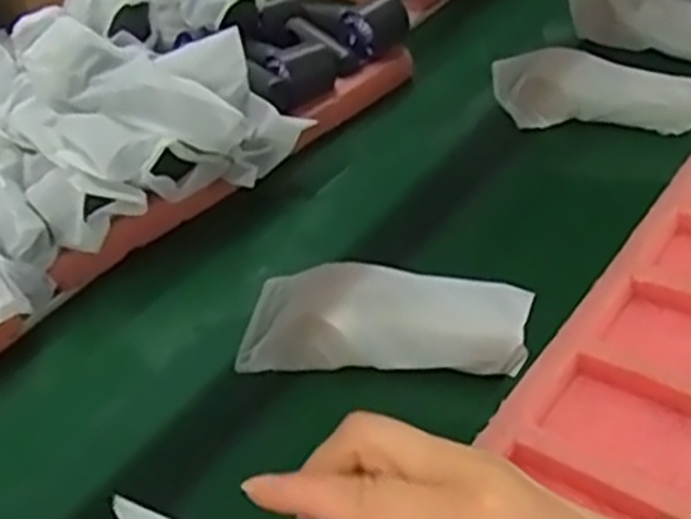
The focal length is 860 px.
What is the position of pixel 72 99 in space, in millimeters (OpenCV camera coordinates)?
(-229, -134, 732)

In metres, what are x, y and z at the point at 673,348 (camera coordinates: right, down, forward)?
(0.215, 0.058, 0.551)

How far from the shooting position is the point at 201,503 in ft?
2.017

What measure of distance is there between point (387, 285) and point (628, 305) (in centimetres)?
16.8

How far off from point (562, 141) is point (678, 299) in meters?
0.257

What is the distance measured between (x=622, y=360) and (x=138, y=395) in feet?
1.430

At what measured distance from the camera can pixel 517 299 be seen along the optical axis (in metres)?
0.560

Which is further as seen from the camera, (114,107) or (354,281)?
(114,107)

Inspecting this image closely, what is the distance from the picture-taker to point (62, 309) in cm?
73.4

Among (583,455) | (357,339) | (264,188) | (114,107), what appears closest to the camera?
(583,455)

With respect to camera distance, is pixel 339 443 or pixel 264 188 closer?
pixel 339 443

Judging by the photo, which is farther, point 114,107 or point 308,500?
point 114,107

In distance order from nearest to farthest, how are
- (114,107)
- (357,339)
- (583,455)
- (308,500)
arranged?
(308,500), (583,455), (357,339), (114,107)

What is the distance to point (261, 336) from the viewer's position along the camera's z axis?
609 mm

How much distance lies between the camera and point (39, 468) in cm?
73.4

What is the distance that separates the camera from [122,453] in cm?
76.6

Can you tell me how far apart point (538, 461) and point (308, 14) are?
0.587 metres

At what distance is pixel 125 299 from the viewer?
76.1 centimetres

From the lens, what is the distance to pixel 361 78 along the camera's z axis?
2.834 feet

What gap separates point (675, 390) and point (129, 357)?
0.468 m

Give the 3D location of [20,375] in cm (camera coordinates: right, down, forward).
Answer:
(-26.9, 9.6, 72.2)

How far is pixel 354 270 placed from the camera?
0.593 metres

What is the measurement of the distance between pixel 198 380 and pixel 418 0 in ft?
1.659
